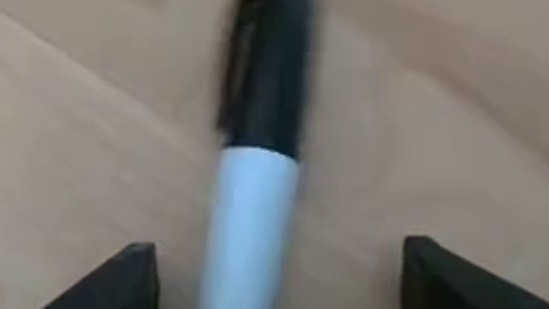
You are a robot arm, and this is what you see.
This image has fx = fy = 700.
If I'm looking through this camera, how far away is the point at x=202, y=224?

Approximately 0.109 metres

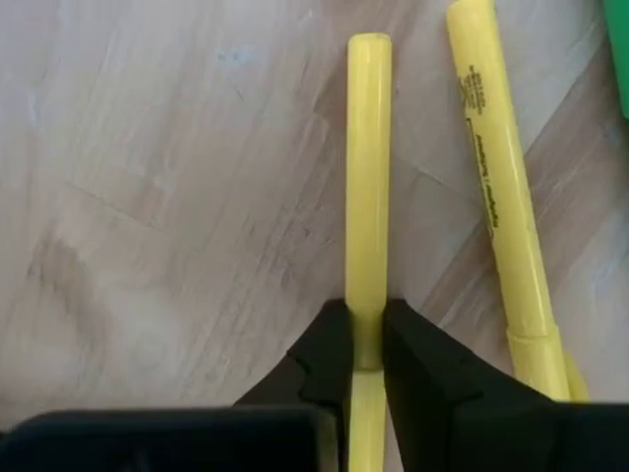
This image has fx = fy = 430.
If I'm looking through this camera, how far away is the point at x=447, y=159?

Approximately 0.085 metres

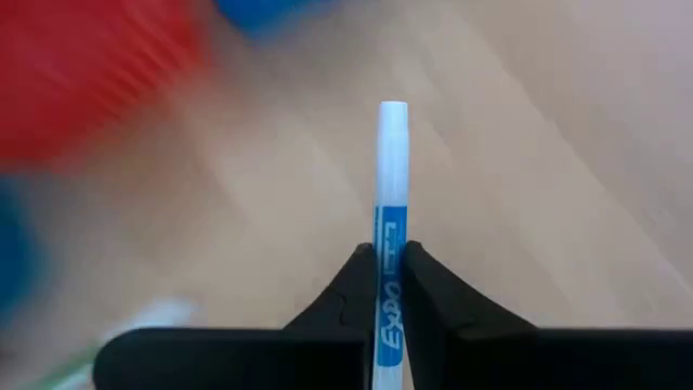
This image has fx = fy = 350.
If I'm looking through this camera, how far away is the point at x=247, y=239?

Approximately 0.147 metres

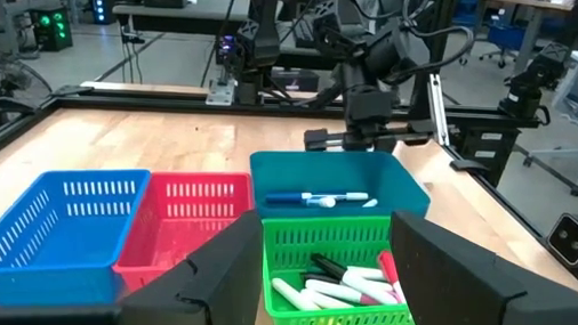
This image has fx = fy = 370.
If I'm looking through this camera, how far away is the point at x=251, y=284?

Approximately 0.089 metres

